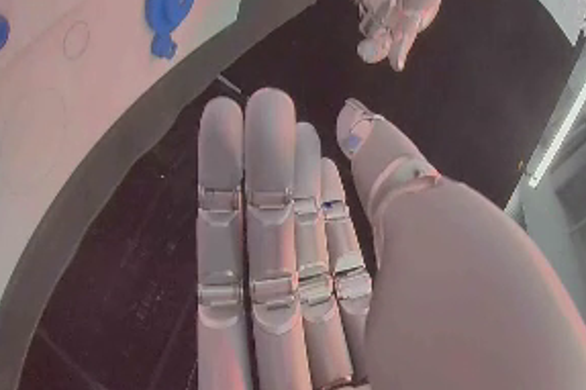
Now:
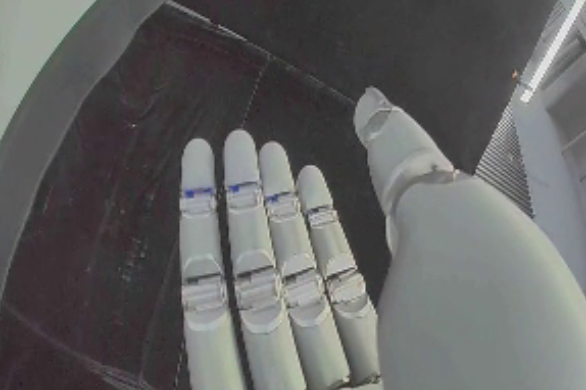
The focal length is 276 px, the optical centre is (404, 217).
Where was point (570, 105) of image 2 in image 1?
[578, 188]
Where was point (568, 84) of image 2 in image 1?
[576, 168]
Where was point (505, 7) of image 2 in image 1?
[512, 100]
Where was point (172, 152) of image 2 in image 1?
[196, 209]
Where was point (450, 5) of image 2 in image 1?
[461, 98]
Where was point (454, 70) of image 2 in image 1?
[463, 160]
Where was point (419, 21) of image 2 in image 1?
[432, 113]
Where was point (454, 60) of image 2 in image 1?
[463, 150]
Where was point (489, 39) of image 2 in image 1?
[496, 131]
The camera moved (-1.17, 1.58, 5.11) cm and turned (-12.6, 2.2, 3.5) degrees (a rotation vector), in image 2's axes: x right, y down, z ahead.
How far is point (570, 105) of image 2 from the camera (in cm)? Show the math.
Same point in image 1: (578, 188)
Lens distortion: too large to triangulate
Estimated depth ≈ 255.6 cm
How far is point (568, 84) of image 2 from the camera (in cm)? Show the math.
Same point in image 1: (576, 168)
Lens distortion: too large to triangulate
Estimated depth ≈ 255.9 cm
